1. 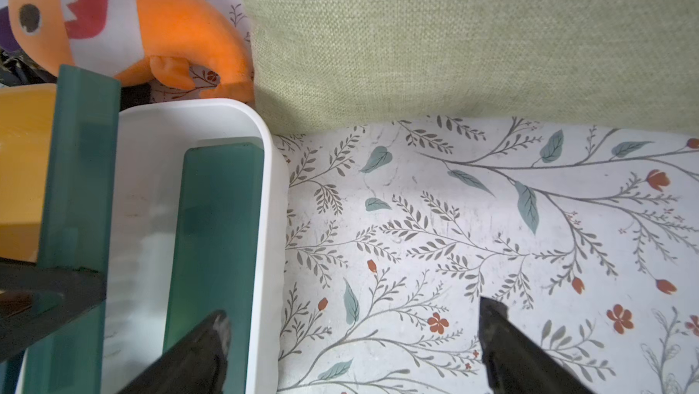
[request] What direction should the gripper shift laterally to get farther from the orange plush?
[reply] Right
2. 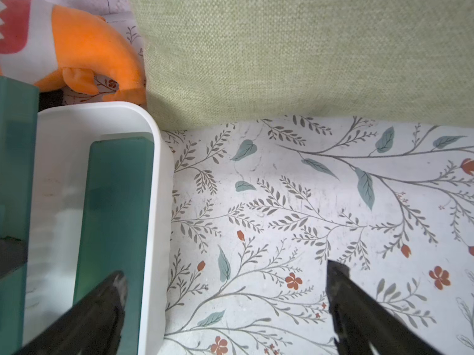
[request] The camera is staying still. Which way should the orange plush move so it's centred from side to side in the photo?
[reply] Right
